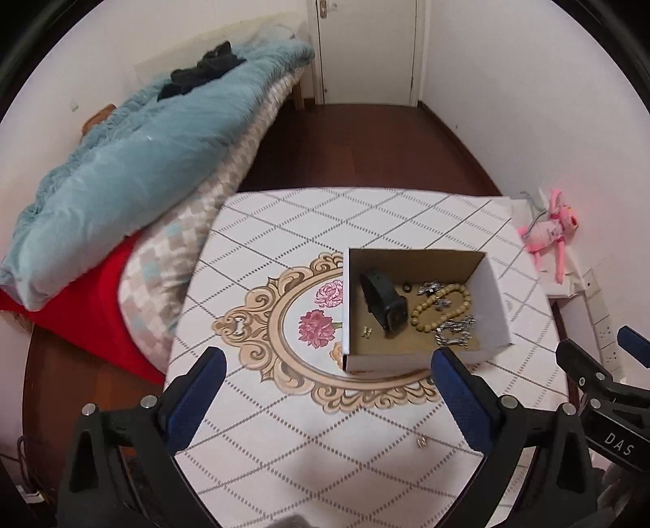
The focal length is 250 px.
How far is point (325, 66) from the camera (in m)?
1.511
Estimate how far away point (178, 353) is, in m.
0.276
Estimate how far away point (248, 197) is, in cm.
43.7
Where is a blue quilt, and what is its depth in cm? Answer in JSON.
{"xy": [136, 163], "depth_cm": 30.4}
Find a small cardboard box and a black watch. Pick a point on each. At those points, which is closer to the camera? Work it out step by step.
Small cardboard box: at (364, 356), depth ≈ 20.6 cm
Black watch: at (389, 308), depth ≈ 25.1 cm
Compare the depths: 20.6 < 25.1
Closer: small cardboard box
